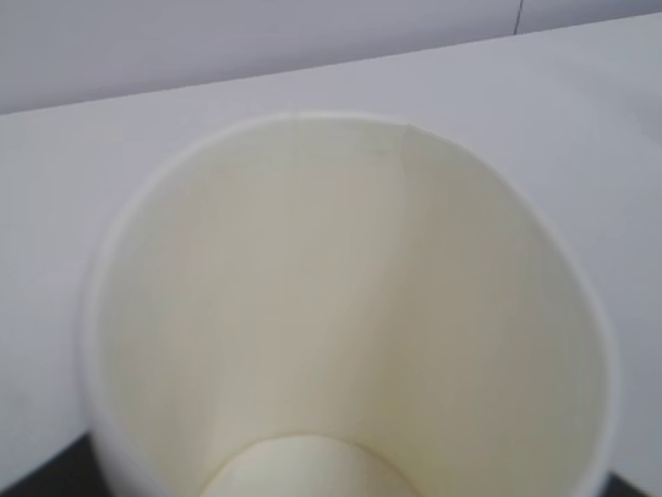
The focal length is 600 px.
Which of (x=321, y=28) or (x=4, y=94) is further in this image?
(x=321, y=28)

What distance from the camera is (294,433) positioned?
153 mm

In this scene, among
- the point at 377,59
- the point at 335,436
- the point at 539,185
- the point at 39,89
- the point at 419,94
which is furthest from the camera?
the point at 377,59

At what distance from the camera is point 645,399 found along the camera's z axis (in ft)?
0.534

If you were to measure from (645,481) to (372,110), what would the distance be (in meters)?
0.211

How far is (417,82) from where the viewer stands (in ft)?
1.123

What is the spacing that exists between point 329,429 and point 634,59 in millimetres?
358

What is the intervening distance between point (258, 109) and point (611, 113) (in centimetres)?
18.6

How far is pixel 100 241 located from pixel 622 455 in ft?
0.539

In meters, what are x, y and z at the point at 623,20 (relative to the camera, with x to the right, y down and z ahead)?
(0.228, -0.178, 0.471)

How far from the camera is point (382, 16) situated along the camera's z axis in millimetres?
378

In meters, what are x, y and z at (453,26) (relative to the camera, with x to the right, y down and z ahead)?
(0.085, -0.154, 0.415)

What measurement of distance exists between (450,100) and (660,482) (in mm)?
223

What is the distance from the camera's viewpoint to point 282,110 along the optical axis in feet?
0.980

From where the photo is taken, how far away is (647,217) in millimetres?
237

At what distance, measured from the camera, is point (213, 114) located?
29.0 centimetres

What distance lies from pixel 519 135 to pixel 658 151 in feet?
0.208

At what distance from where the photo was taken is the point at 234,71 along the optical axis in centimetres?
34.2

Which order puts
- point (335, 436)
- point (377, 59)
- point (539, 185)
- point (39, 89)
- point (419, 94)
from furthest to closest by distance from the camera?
point (377, 59) → point (419, 94) → point (39, 89) → point (539, 185) → point (335, 436)

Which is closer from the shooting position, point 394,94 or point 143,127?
point 143,127

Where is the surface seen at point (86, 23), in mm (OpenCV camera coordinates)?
(-118, -108, 285)

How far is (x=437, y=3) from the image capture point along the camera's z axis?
1.299 ft

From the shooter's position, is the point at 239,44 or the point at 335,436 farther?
the point at 239,44
